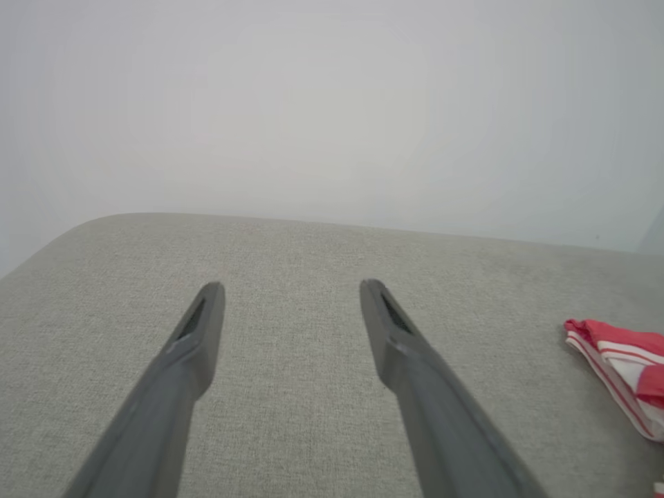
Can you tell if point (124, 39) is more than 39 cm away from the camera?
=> Yes
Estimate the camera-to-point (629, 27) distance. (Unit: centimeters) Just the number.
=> 55.9
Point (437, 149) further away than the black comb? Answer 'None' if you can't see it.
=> None
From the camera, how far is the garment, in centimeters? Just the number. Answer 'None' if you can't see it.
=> 22.1
